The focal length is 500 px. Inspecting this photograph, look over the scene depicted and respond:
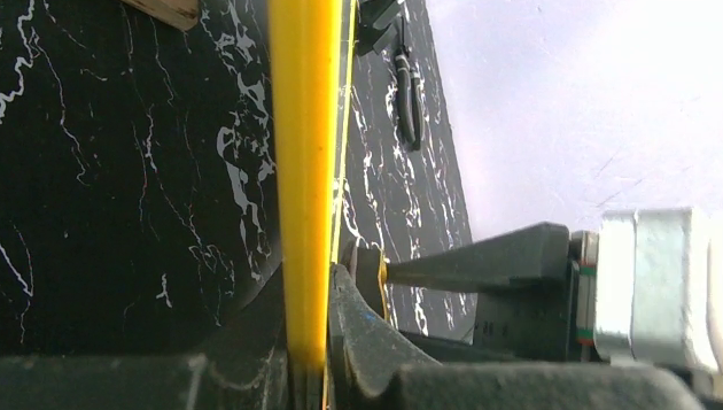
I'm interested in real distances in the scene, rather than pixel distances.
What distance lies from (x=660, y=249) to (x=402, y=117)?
17.54 inches

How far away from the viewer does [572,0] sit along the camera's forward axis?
29.50 inches

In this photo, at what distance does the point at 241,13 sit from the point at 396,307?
28.4cm

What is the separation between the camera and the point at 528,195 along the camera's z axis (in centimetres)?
78.8

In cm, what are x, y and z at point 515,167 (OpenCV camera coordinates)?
(23.8, -5.8, 79.3)

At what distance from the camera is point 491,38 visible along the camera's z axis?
2.621ft

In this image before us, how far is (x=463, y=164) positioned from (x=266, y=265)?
56.9 cm

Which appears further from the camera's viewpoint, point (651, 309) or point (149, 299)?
point (149, 299)

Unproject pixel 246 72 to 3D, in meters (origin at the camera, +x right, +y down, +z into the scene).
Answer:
(-0.074, -0.085, 0.315)

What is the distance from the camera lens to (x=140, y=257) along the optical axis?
0.21 metres

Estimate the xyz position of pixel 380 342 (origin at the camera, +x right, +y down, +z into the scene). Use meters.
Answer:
(0.003, 0.024, 0.086)

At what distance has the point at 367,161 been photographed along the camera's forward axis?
0.46 m

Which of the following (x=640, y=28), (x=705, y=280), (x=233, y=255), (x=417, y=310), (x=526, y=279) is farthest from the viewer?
(x=640, y=28)

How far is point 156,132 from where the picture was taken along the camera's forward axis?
23.7cm

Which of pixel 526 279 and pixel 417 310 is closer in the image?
pixel 526 279

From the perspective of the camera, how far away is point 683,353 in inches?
5.14

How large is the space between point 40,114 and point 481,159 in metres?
0.70

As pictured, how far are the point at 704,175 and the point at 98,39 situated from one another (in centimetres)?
74.8

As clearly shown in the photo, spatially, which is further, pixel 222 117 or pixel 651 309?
pixel 222 117

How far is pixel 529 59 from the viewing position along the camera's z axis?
77.8 centimetres

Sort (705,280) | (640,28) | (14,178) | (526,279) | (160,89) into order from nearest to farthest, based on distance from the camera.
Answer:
1. (705,280)
2. (14,178)
3. (526,279)
4. (160,89)
5. (640,28)

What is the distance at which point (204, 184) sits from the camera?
0.858 ft

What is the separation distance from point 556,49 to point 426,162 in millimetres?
301
